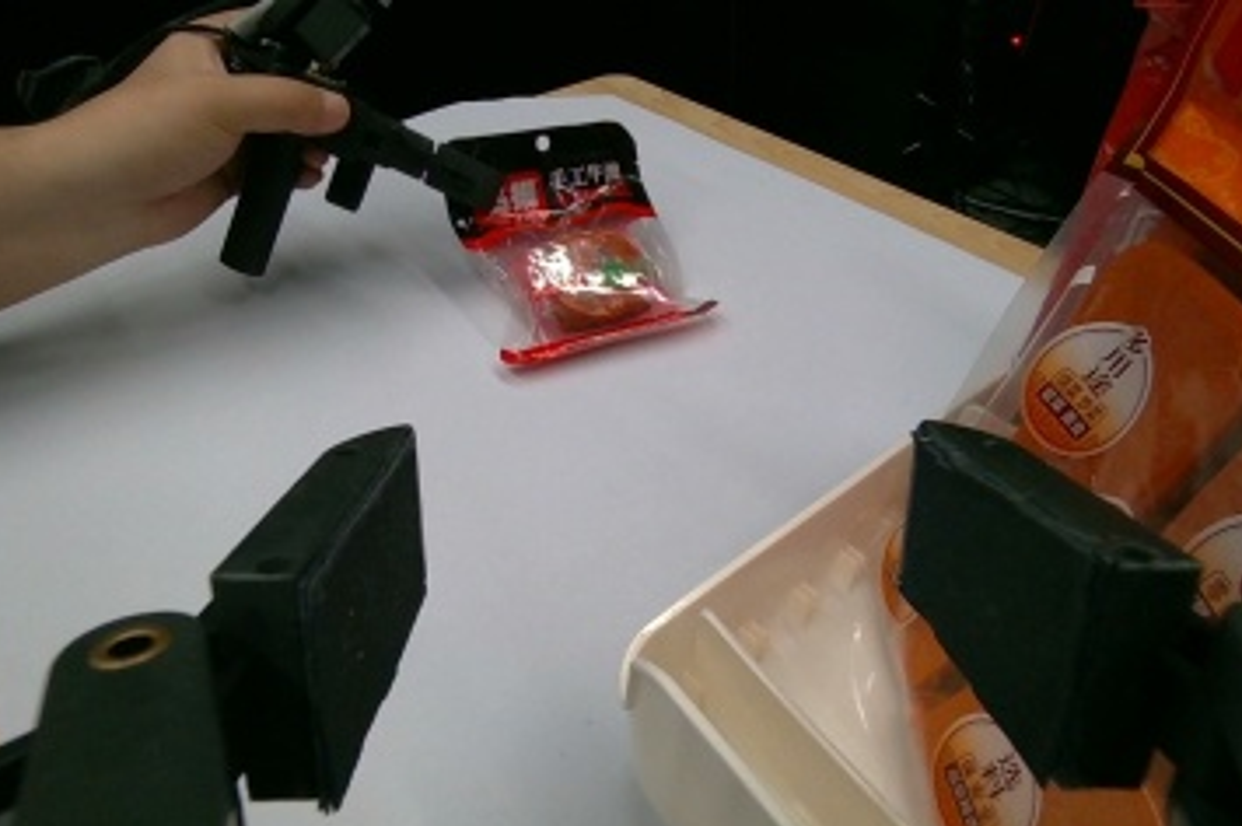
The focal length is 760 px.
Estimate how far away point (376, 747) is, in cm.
24.1
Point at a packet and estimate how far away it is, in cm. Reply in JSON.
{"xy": [568, 250], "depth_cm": 41.0}
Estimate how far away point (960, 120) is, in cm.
175.8
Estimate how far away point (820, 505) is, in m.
0.24
